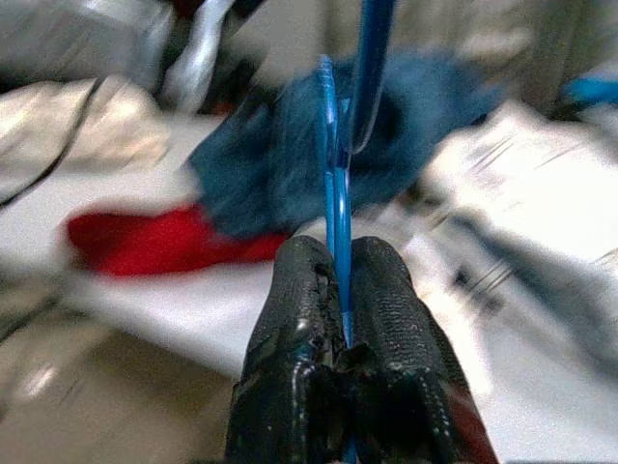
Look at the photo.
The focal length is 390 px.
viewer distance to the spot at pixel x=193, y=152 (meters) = 0.33
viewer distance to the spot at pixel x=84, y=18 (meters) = 0.24
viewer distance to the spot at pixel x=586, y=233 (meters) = 0.25
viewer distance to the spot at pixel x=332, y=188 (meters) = 0.10
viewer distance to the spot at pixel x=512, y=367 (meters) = 0.23
